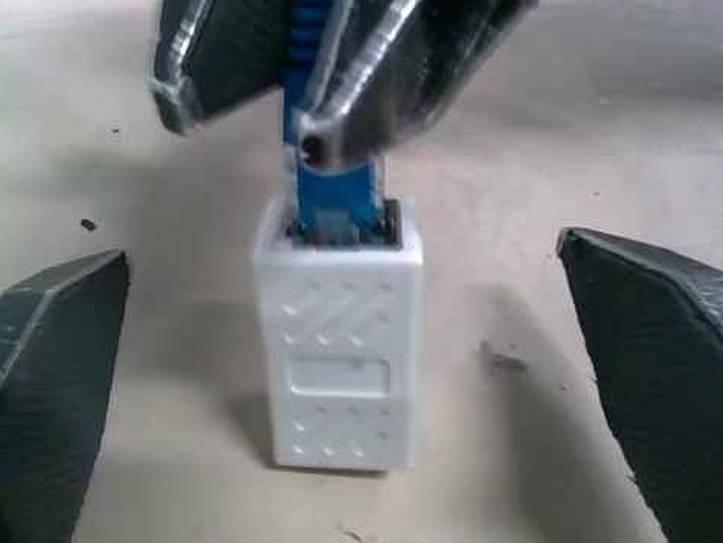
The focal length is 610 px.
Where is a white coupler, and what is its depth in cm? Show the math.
Position in the image: (341, 330)
Endpoints: (262, 336), (418, 336)
Span in pixels = 418 − 262 = 156 px
Actual span ≈ 2.1 cm
Distance = focal length × actual span / span in pixels = 610 × 2.1 / 156 = 8.2 cm
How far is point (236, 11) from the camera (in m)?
0.06
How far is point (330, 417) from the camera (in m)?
0.09
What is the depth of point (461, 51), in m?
0.07
